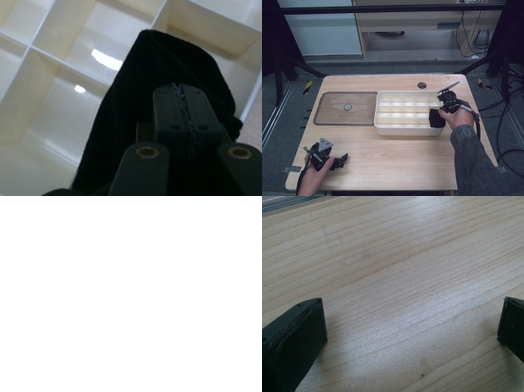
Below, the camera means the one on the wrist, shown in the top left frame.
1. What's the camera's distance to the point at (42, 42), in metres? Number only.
0.171
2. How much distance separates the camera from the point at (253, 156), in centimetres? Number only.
6.8
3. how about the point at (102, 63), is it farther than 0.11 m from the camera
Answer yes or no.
yes
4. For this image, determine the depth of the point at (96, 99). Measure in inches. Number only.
7.9
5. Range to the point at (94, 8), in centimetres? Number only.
21.0
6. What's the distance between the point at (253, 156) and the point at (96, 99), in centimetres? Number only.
14.4
